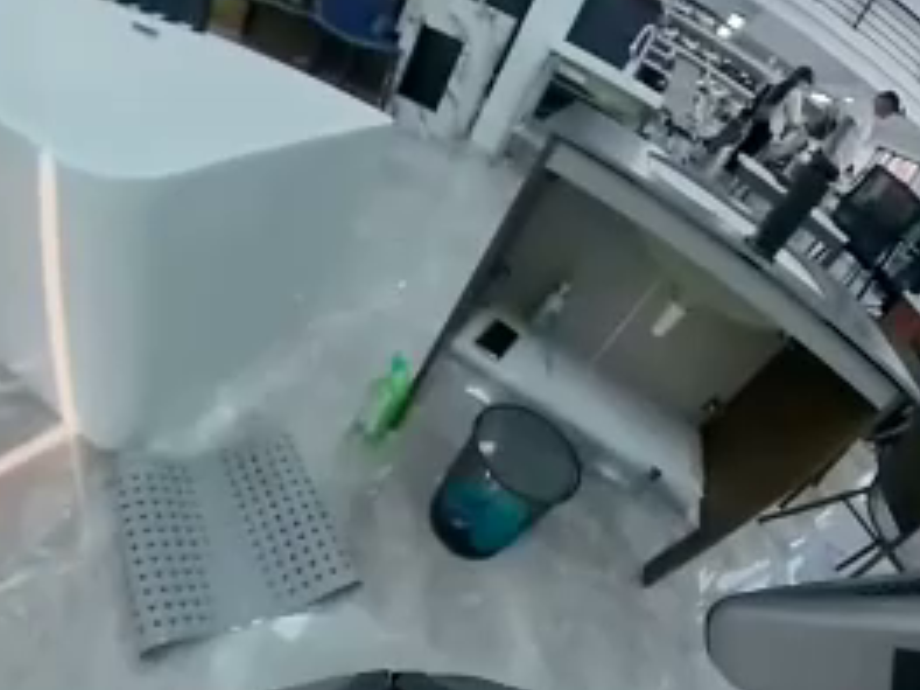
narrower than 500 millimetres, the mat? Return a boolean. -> True
